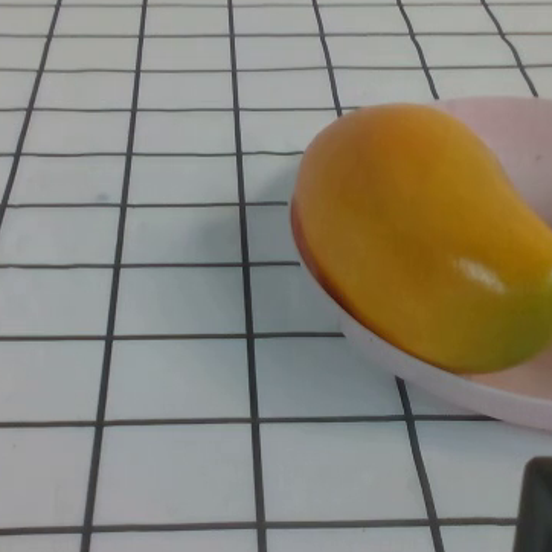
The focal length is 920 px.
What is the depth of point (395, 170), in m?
0.281
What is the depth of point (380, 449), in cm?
27.9
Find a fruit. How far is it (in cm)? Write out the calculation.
Position in the image: (414, 226)
Endpoints: (345, 308), (508, 179)
Apparent span = sqrt((508 - 345)^2 + (308 - 179)^2) = 208 px
True span ≈ 6.2 cm
Depth = focal length * true span / apparent span = 920 * 6.2 / 208 = 27.4 cm
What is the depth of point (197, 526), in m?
0.257
